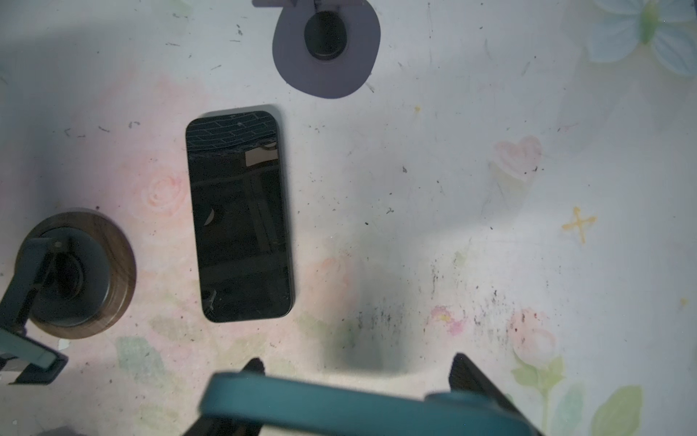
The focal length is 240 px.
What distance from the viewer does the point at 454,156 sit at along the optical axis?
0.638ft

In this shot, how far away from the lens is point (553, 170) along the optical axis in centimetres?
19.3

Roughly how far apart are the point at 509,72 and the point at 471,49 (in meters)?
0.035

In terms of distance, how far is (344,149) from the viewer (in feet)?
0.645

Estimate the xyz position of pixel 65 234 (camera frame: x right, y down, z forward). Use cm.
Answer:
(-22.3, 0.6, 19.0)

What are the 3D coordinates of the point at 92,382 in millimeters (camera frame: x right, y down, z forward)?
(-213, 119, 201)

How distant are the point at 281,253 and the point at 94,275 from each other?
5.77 inches

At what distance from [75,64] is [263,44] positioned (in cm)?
15.8

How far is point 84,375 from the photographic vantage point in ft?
0.659

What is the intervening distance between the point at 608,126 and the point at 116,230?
39.9 centimetres

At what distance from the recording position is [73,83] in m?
0.203

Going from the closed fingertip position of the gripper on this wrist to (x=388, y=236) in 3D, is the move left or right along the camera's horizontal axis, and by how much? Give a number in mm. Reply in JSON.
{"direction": "right", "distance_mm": 29}

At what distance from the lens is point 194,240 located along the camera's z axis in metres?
0.200

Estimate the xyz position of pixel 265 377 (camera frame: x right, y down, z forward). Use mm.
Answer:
(-25, 40, 70)

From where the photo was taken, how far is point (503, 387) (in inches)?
7.55

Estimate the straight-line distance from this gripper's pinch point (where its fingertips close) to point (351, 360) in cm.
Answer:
11.0

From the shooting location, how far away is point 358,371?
8.3 centimetres

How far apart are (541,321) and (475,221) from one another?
89 millimetres

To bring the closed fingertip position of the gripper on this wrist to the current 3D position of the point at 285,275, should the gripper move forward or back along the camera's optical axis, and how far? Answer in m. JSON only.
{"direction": "forward", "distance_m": 0.094}

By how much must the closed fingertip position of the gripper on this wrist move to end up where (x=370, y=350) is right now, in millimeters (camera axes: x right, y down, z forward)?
(14, 41, 98)

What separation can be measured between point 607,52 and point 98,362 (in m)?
0.470

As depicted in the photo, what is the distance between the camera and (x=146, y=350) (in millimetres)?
200
